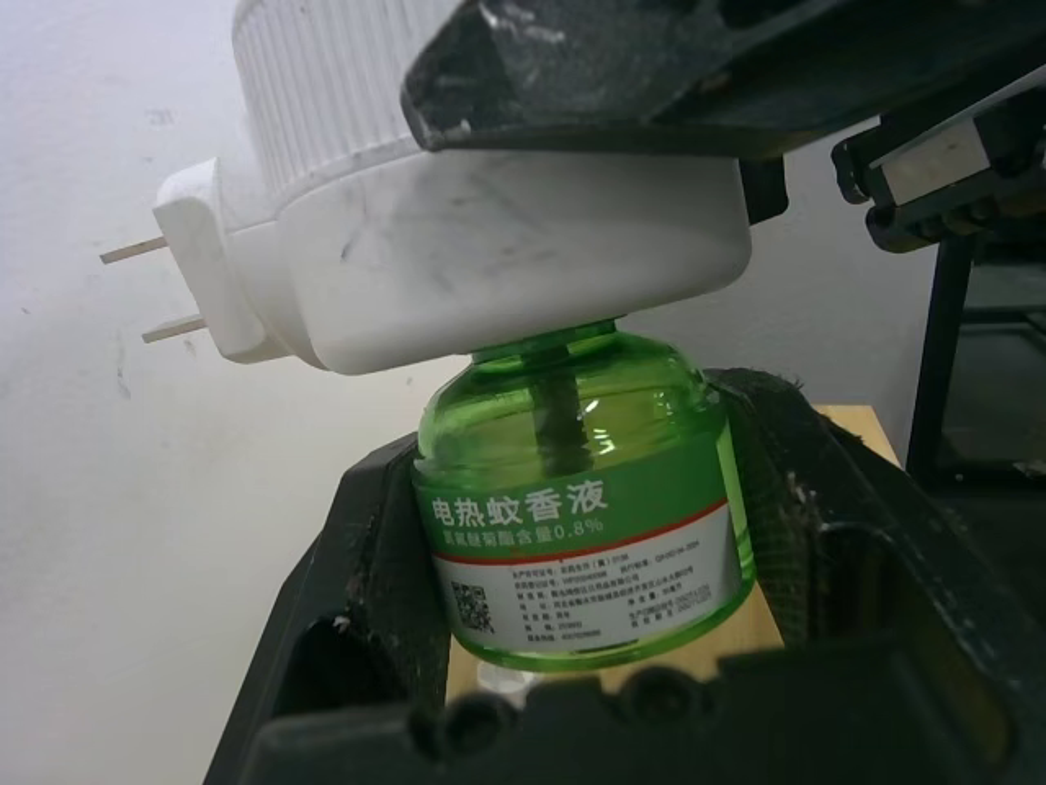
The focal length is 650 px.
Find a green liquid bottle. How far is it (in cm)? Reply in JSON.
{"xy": [582, 507], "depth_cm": 6.9}
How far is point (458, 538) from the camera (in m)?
0.07
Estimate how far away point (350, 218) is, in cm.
6.3
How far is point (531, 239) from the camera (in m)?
0.06
